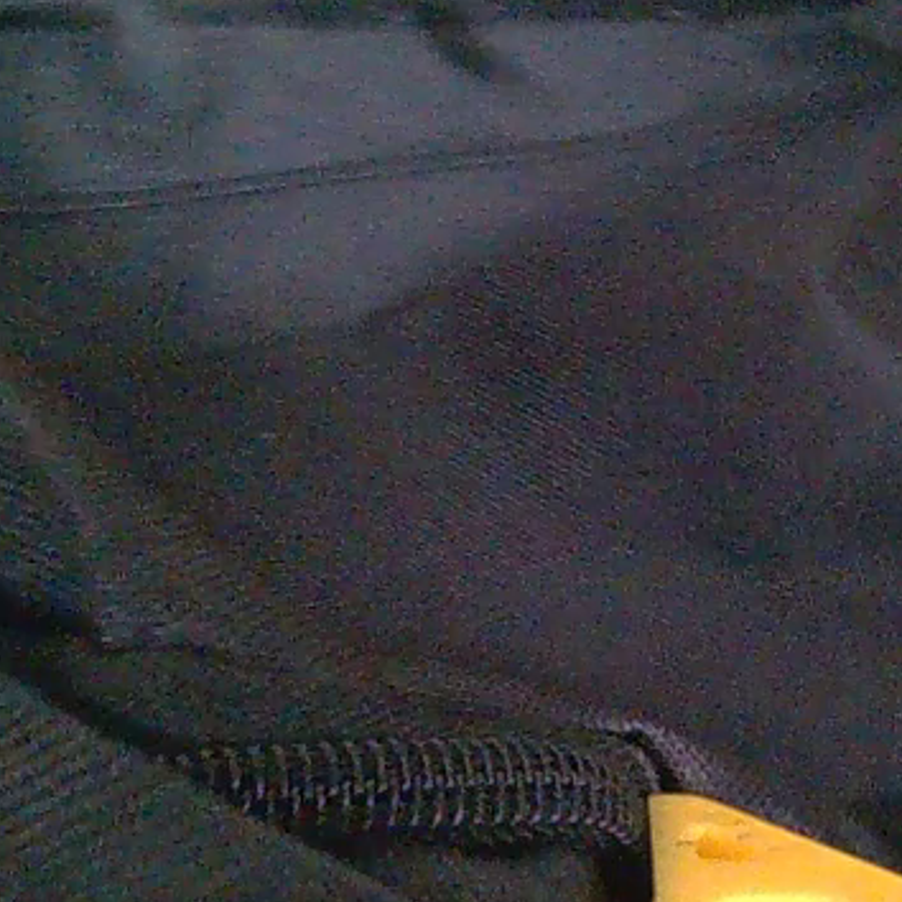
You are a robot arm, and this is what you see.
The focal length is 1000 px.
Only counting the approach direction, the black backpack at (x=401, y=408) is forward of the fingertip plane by 9.7 centimetres.
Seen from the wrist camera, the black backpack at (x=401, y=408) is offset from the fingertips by 3.8 centimetres left.
